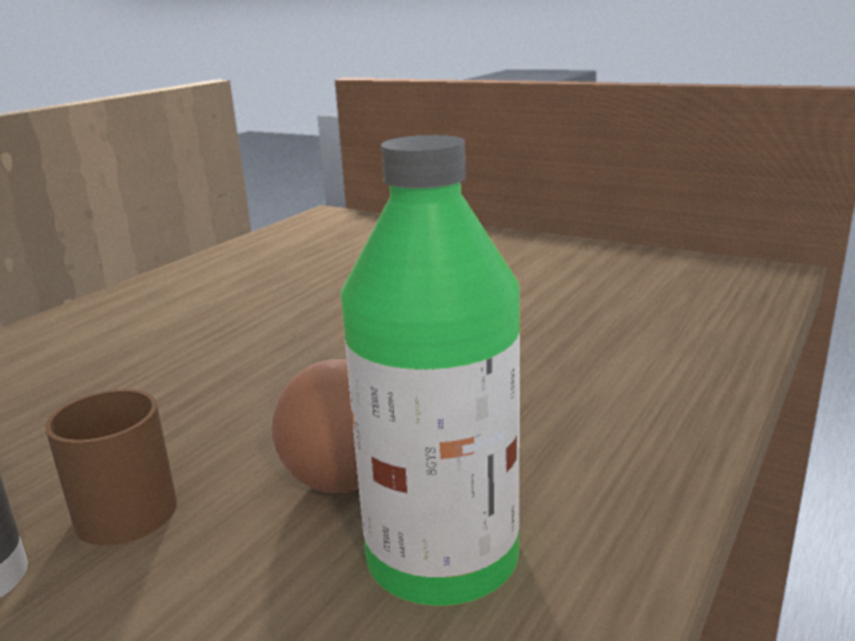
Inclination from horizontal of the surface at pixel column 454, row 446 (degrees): 90°
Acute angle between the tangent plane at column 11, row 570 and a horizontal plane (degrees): 90°
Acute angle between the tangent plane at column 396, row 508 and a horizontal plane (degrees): 90°
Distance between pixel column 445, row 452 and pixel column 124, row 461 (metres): 0.16 m
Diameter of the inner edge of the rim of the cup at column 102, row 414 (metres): 0.04 m
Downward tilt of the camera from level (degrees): 23°
